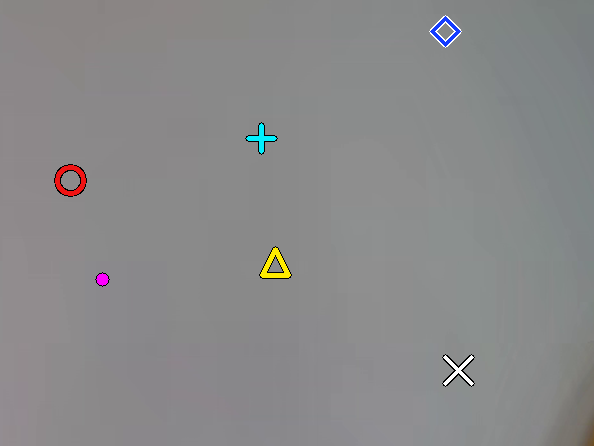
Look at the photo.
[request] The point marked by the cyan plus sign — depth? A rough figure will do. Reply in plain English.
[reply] Maybe 36 cm.
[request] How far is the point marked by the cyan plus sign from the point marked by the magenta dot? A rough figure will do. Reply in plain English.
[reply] Roughly 10 cm.
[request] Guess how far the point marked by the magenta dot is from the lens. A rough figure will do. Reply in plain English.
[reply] Depth: 31 cm.
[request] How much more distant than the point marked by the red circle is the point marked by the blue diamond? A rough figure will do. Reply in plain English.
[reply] My estimate is 6 cm.
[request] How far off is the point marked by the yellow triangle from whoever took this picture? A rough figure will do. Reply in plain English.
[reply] The depth is 32 cm.
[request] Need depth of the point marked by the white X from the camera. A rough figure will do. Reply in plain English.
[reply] That's 30 cm.
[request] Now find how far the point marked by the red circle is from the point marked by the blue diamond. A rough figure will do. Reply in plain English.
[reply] Just about 20 cm.
